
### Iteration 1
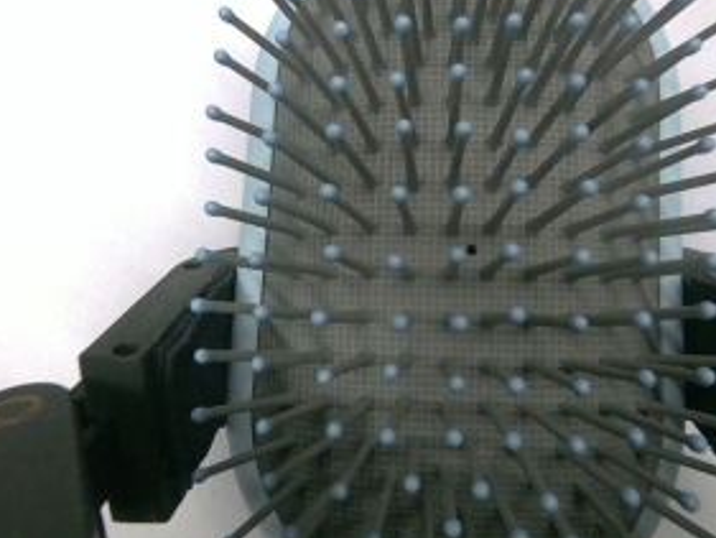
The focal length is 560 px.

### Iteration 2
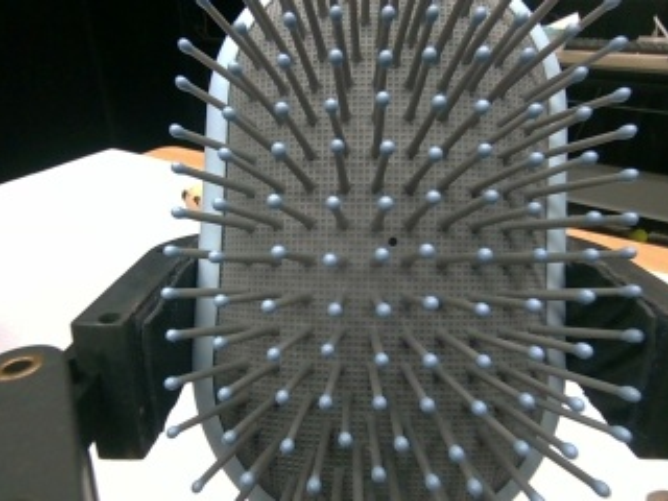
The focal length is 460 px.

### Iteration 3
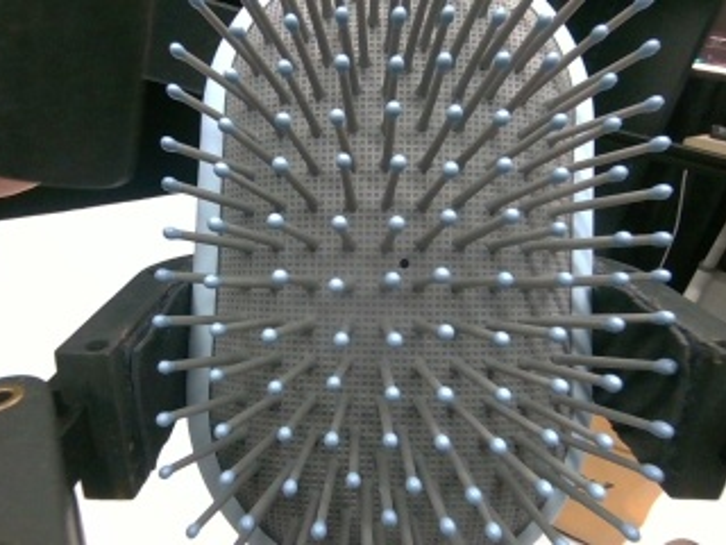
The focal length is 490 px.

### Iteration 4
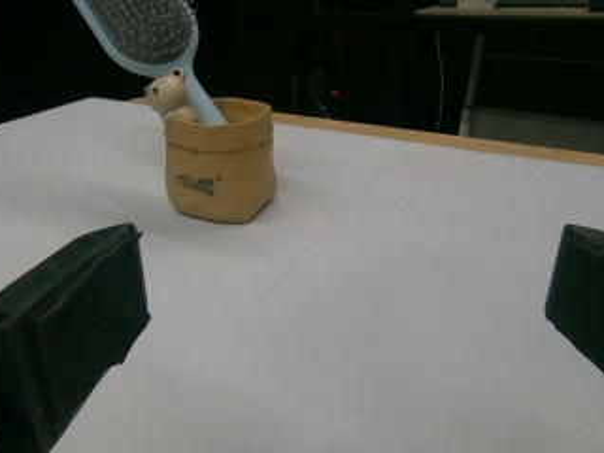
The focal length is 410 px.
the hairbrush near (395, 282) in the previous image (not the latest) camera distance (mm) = 82
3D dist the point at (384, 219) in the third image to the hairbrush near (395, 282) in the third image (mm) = 11
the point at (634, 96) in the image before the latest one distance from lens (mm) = 1411
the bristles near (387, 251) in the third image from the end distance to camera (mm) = 81
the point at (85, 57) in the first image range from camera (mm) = 129
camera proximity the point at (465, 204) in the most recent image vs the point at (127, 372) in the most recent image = point at (127, 372) in the most recent image
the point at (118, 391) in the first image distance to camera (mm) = 65
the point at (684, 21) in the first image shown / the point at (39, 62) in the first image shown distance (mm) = 146
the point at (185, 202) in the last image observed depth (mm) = 306
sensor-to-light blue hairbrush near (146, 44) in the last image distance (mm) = 290
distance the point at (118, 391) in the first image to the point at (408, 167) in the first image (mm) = 46
